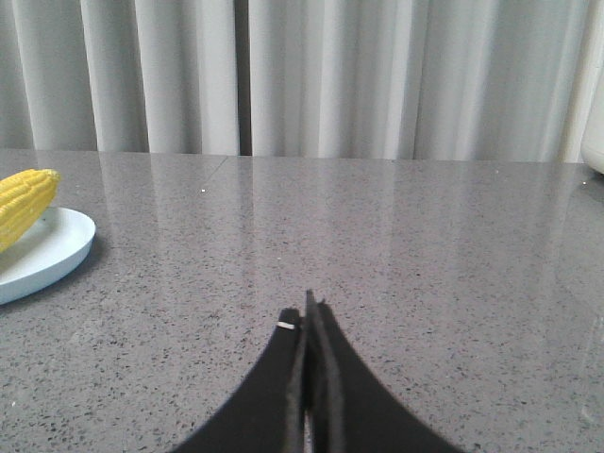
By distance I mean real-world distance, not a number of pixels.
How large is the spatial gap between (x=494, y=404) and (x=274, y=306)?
15.1 centimetres

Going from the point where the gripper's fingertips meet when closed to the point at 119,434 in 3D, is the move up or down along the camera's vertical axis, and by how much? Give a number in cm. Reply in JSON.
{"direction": "down", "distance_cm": 7.2}

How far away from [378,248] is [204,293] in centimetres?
16.6

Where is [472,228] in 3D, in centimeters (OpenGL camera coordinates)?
(17.6, -1.4, -47.3)

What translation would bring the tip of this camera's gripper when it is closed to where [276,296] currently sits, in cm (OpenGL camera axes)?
(-1.9, -2.8, -22.5)

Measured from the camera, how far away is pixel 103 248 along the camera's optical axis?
0.416 metres

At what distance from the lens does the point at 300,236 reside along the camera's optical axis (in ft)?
1.466

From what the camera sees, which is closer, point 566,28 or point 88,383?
point 88,383

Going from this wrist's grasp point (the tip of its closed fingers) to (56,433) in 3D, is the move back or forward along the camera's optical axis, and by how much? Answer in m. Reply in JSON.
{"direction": "forward", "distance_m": 0.106}

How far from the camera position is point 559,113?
723mm

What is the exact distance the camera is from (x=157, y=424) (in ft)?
0.750

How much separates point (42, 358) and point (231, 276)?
139mm

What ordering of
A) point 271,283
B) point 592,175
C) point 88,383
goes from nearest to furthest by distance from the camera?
point 88,383 → point 271,283 → point 592,175

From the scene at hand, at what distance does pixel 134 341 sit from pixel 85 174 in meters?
0.419

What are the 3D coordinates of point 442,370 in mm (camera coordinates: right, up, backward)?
(82, -89, -268)

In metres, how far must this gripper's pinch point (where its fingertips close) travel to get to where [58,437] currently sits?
0.171

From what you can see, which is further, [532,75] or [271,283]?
[532,75]

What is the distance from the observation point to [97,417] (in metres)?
0.232

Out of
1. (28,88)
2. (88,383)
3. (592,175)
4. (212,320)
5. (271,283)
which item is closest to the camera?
(88,383)

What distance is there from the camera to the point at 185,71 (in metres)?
0.761

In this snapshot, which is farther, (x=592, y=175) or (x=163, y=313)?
(x=592, y=175)

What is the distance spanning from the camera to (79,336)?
29.3 cm

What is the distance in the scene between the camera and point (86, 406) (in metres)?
0.239

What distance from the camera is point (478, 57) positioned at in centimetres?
69.6

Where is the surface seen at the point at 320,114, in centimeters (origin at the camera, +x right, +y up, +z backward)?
(3.4, 15.9, -73.1)

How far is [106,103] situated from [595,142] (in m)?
0.734

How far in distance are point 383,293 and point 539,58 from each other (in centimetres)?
54.8
